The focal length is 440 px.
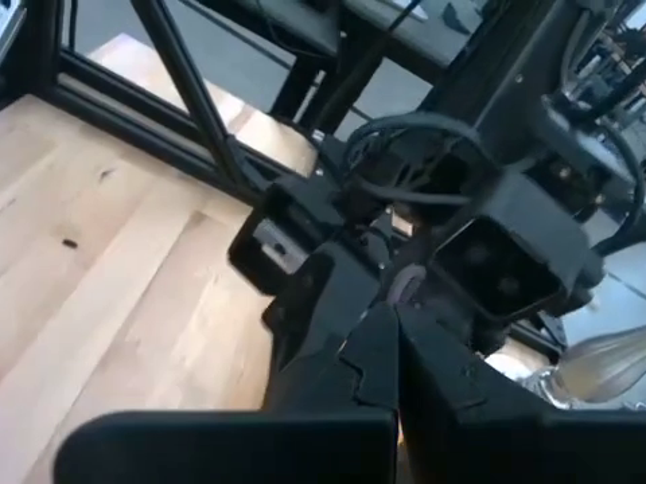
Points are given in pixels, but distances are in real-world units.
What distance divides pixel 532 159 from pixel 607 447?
204mm

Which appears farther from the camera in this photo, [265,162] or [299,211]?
[265,162]

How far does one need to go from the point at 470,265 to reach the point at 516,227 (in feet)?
0.082

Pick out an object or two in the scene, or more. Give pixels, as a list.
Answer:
- purple band (404, 285)

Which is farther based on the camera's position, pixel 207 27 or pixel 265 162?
pixel 207 27

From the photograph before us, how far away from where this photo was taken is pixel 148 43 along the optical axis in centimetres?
59.8

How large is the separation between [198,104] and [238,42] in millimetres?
2033

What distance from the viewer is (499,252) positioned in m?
0.169

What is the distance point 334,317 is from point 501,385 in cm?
11.0

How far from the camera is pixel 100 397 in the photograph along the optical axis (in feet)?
1.078

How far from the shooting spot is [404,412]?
0.088 meters

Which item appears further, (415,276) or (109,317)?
(109,317)

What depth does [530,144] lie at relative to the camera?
8.50 inches

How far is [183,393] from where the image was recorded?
35.7cm

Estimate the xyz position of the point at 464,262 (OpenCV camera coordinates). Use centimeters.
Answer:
(6.0, 0.9, 18.0)

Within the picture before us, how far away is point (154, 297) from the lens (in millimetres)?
395

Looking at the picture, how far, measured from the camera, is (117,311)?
1.225 ft

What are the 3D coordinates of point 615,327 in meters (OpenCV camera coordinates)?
(1.868, 0.546, 2.620)
